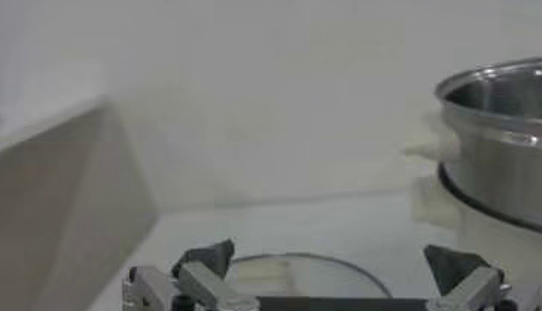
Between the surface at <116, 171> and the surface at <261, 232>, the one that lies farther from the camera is the surface at <116, 171>.
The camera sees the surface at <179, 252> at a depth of 69.3 cm.
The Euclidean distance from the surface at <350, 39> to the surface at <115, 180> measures 44.6 cm.
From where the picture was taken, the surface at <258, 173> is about 79.0 cm away.
